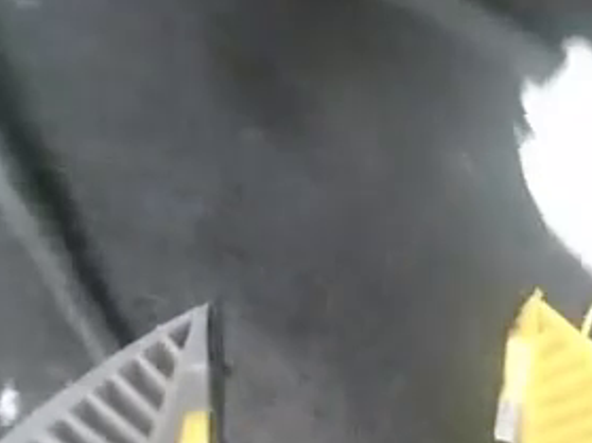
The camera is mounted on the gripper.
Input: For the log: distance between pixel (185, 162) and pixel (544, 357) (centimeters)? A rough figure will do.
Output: Approx. 6 centimeters
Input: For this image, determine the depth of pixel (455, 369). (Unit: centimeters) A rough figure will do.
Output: Approx. 17 centimeters
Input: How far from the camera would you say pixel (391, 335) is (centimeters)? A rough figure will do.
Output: Approx. 16 centimeters
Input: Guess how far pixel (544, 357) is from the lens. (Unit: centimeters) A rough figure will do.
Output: Approx. 11 centimeters
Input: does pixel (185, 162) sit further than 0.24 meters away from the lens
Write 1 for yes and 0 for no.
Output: 0
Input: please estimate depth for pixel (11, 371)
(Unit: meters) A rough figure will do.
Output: Approx. 0.16 meters
